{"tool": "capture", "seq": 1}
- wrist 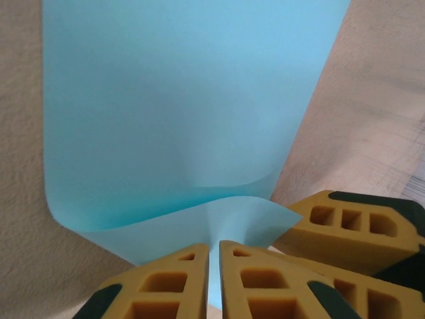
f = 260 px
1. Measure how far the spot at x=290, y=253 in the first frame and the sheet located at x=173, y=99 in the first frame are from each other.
3.9 inches
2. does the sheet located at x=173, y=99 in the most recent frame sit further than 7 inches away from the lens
no
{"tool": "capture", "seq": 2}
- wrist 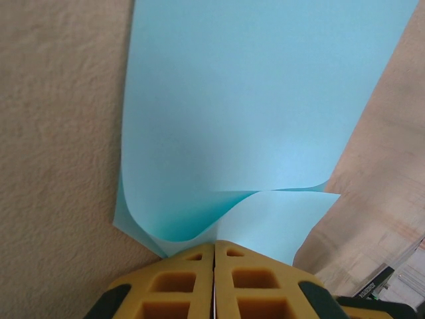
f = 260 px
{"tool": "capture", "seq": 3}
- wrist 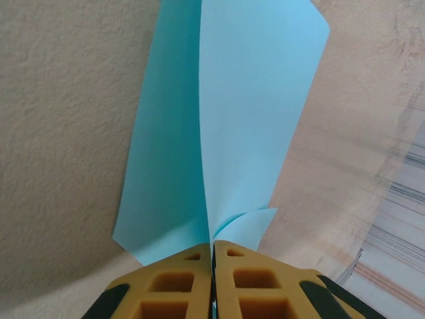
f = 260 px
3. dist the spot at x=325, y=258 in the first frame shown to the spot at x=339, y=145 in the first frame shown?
3.1 inches
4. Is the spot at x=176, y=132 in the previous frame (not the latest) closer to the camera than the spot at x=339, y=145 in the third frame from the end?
yes
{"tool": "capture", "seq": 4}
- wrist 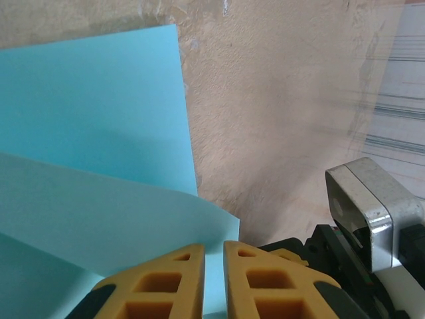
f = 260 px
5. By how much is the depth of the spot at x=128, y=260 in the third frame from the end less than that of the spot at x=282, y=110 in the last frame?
4.1 inches
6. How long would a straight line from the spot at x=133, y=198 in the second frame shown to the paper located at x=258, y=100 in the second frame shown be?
1.7 inches
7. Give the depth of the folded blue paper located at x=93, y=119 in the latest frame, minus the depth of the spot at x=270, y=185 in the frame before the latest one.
-3.0 inches
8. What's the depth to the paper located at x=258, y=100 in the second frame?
2.9 inches
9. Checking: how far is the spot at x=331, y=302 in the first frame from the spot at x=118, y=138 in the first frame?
2.4 inches
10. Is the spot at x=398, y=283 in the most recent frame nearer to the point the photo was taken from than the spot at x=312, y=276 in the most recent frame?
no
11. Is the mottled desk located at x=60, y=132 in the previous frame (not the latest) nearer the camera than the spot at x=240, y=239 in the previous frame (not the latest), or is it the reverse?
the mottled desk located at x=60, y=132 in the previous frame (not the latest)
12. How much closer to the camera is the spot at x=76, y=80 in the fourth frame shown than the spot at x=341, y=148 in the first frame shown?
4.2 inches
